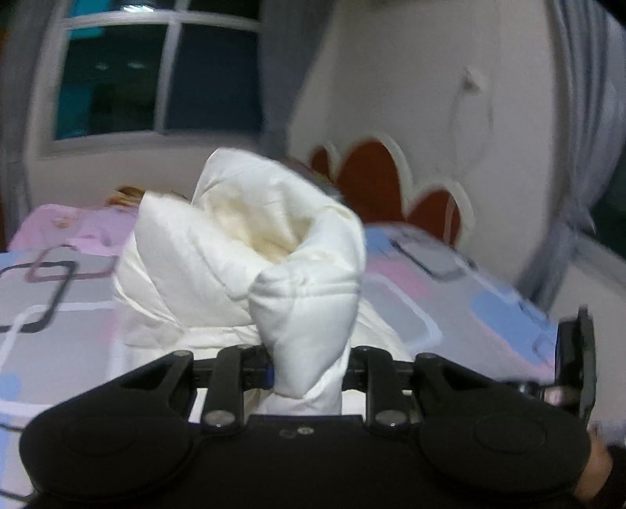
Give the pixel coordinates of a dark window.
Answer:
[157, 71]

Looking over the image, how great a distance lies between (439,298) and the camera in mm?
642

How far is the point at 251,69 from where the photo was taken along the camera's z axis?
1696 millimetres

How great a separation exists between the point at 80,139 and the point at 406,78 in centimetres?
204.4

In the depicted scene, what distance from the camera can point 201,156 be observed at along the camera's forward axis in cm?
180.6

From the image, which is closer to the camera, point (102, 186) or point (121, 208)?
point (121, 208)

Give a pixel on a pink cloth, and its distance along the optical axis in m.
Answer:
[90,227], 0.692 m

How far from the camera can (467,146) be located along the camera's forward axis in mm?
1103

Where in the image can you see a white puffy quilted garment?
(250,251)

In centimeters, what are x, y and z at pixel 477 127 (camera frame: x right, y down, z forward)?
(76.2, -61.9, 103.3)

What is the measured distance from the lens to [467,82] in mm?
1010

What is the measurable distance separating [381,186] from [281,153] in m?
0.86

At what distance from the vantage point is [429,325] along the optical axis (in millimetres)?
543

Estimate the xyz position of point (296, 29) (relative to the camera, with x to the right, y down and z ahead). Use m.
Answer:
(-0.075, -1.660, 1.557)

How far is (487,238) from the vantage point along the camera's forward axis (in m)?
1.07

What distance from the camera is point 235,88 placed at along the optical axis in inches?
67.79

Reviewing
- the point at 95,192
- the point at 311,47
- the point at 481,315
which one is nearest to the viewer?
the point at 481,315

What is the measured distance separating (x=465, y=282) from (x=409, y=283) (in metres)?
0.20

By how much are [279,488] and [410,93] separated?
5.619ft
